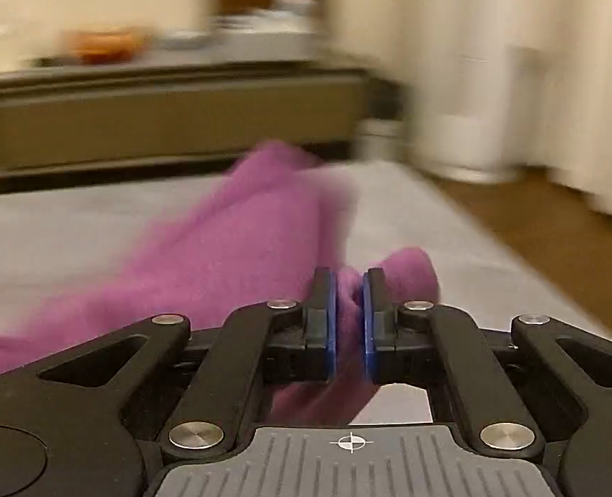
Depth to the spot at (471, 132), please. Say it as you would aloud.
one hundred seventy-four centimetres

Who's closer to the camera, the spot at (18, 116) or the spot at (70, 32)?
the spot at (18, 116)

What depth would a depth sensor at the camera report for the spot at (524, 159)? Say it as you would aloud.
one hundred ninety centimetres

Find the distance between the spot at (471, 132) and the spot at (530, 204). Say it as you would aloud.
thirty-three centimetres

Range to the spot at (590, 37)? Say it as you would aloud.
one hundred forty-six centimetres

